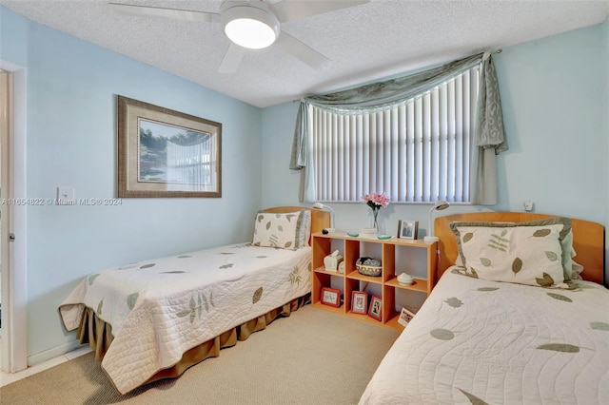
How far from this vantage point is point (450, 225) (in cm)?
216

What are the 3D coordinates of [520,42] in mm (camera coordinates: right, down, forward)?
(1690, -1257, 2127)

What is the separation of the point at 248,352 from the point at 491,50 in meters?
3.04

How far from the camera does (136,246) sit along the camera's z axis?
95.4 inches

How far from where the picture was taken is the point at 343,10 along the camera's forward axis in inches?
68.5

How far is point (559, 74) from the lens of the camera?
201 cm

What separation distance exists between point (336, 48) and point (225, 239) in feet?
7.60

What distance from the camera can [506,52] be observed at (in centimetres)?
220

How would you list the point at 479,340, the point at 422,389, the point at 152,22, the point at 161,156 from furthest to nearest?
the point at 161,156 > the point at 152,22 > the point at 479,340 > the point at 422,389

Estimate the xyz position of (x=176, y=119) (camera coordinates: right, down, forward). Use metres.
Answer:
(-1.27, -0.83, 2.69)

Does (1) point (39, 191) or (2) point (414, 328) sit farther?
(1) point (39, 191)

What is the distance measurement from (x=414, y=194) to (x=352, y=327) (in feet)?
4.41

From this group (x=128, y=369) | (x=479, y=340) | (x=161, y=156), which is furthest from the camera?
(x=161, y=156)

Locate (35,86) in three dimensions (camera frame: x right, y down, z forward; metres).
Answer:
(-1.86, -0.81, 1.88)

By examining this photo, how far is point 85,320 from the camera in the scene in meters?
2.04

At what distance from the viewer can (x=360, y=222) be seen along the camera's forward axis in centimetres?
290

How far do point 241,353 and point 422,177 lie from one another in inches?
84.1

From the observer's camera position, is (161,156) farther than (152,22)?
Yes

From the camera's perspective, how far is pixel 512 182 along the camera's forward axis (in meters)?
2.17

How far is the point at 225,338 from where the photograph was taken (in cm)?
206

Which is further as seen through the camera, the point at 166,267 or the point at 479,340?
the point at 166,267

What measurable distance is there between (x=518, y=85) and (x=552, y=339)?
6.50ft

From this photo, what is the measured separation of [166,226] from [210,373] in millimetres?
1455
